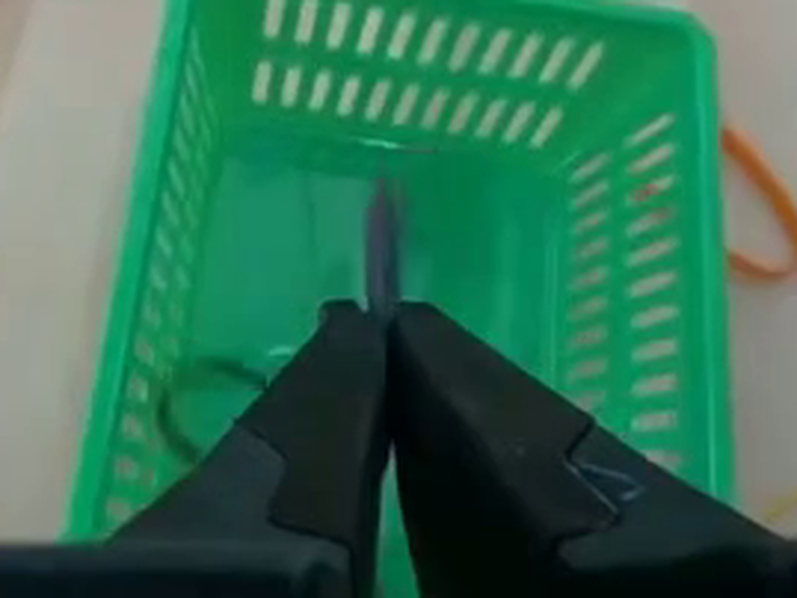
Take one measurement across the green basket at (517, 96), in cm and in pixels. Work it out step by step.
Real size: about 11.3 cm
Edge pixels: (126, 236), (718, 213)
Size in the image = sqrt((718 - 126)^2 + (236 - 213)^2) = 592 px
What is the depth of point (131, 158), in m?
0.235
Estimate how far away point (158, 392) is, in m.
0.202
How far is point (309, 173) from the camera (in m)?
0.237
